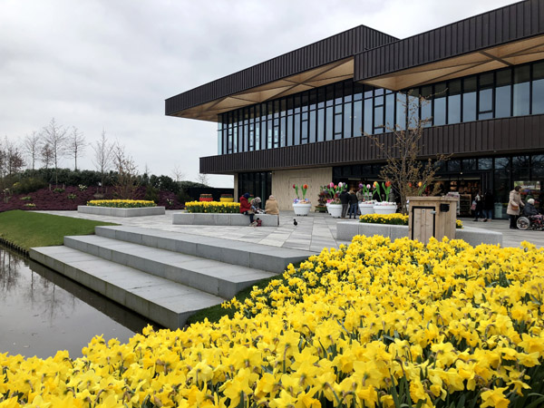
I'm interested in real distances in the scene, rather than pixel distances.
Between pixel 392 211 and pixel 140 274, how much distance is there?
38.0 feet

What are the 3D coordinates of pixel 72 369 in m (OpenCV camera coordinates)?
(-1.04, 0.86, 1.91)

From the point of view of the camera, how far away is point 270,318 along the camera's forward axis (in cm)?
264

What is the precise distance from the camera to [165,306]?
5.95m

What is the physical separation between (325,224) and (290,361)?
14.5 m

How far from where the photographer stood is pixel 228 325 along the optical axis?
2.64m

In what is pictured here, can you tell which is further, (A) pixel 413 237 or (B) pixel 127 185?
(B) pixel 127 185

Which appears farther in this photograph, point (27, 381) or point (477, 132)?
point (477, 132)

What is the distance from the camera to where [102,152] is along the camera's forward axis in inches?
1686

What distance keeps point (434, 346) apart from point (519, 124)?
1856cm

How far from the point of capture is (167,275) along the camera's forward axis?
8031 mm

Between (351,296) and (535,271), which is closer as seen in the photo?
(351,296)

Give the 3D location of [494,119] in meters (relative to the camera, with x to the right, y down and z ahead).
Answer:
(10.39, -3.96, 17.16)

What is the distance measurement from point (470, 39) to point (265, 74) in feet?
42.3

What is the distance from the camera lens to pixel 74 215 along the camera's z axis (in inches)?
933

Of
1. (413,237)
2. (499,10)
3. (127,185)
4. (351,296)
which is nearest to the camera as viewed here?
(351,296)

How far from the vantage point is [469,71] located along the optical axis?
1927 centimetres

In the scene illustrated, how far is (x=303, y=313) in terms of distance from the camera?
2.57 metres

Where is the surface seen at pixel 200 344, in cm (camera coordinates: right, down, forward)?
(-38, 75, 196)

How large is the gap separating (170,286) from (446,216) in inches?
237

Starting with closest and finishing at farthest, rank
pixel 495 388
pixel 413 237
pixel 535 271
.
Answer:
pixel 495 388, pixel 535 271, pixel 413 237

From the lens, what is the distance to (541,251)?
4957 millimetres

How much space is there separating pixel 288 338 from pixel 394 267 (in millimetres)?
3217
